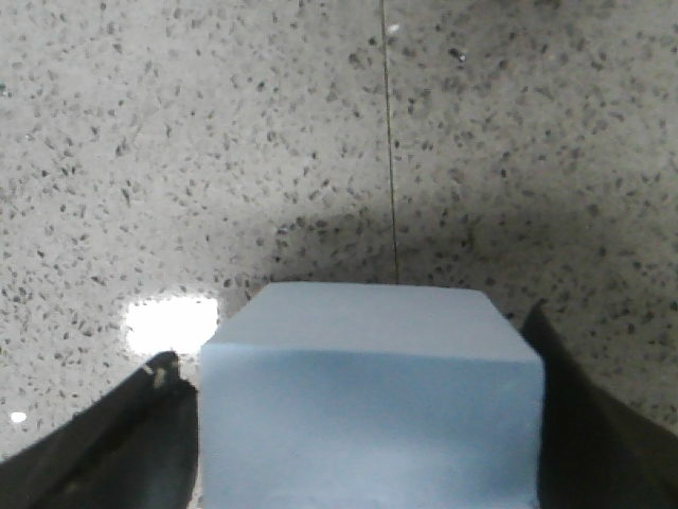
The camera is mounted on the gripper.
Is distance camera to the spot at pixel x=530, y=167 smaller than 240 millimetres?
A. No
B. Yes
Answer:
B. Yes
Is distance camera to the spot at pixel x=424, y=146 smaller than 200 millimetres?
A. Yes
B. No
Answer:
A. Yes
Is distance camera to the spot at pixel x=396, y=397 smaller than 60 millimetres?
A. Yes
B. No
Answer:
B. No
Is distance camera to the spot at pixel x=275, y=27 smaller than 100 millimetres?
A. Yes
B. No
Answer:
B. No
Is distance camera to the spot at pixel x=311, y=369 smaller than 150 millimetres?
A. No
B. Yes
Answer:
B. Yes
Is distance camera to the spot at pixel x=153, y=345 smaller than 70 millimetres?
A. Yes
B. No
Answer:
B. No
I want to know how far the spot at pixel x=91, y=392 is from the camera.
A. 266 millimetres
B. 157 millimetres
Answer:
B. 157 millimetres
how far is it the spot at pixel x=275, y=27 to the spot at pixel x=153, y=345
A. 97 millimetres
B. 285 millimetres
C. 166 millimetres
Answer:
A. 97 millimetres
